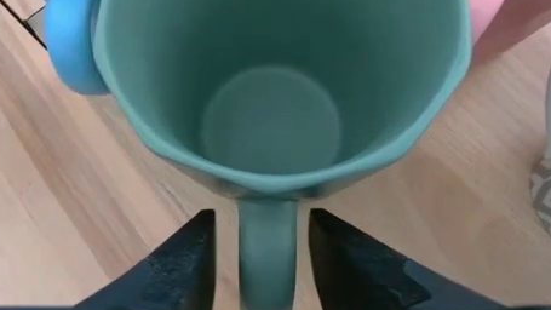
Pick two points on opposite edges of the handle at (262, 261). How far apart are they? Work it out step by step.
Actual size ≈ 1.4 cm
Edges: (239, 261), (296, 261)
Apparent size = 296 - 239 = 57 px
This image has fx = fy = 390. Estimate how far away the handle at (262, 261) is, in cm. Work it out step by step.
Depth = focal length · actual size / apparent size = 390 · 1.4 / 57 = 9.6 cm
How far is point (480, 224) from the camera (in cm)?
17.0
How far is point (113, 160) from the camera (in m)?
0.24
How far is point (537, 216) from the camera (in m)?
0.17
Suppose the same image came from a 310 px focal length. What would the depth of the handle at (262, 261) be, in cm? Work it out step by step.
Depth = focal length · actual size / apparent size = 310 · 1.4 / 57 = 7.6 cm
